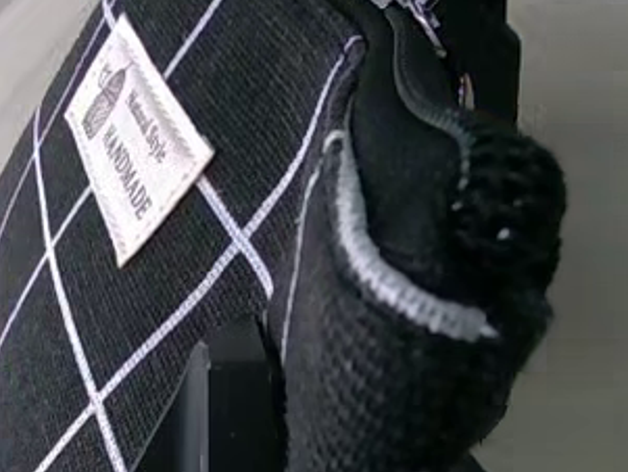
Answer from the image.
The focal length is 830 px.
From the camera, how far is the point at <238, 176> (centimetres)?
12.1 centimetres

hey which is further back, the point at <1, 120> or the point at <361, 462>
the point at <1, 120>

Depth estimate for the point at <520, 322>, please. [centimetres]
5.2 centimetres

